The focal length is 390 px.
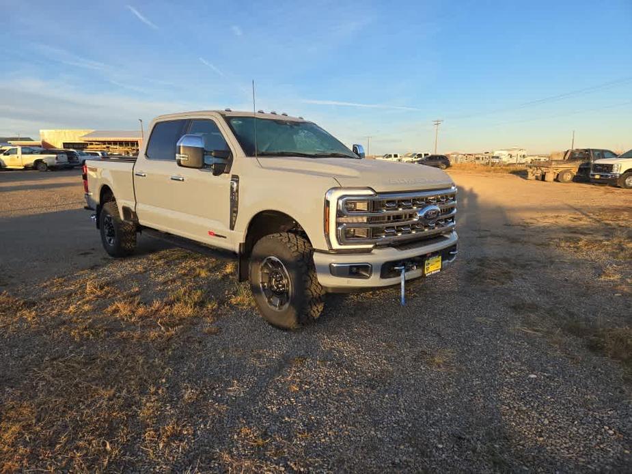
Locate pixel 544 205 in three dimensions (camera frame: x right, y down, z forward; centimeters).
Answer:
(778, -106, 1326)

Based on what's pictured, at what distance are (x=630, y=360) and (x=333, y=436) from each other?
101 inches

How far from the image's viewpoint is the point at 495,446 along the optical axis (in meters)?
2.24

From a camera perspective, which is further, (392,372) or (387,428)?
(392,372)

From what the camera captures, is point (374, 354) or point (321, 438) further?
point (374, 354)

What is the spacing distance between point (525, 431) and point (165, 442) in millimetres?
2135

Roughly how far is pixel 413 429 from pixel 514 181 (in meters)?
26.8

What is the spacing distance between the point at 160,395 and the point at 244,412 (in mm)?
616

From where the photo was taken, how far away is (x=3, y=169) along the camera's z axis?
29.3m

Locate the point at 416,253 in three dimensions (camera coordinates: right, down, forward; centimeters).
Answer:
(88, 15, 341)

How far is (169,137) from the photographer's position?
16.8 feet

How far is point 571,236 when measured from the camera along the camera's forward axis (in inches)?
317

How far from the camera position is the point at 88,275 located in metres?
5.29

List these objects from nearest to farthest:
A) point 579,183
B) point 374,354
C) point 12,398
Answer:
1. point 12,398
2. point 374,354
3. point 579,183

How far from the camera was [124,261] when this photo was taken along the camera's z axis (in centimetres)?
609

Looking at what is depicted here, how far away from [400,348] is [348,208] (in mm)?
1319

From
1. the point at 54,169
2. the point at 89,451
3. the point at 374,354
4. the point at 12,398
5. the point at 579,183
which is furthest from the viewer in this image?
the point at 54,169

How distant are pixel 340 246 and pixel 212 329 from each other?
4.94 feet

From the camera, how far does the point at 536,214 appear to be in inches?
449

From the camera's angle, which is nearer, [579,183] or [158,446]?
[158,446]

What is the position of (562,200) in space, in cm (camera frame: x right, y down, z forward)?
(929, -138, 1469)

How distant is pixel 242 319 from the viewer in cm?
397

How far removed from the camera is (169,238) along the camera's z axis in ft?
16.7
